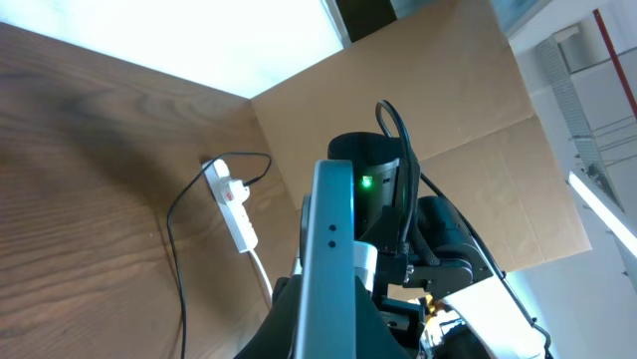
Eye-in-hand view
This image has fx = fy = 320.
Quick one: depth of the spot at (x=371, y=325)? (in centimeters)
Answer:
6.5 centimeters
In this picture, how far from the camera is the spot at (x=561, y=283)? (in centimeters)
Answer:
339.6 centimeters
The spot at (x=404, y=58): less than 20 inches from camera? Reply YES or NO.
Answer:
NO
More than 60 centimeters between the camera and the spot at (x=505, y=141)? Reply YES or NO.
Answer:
YES
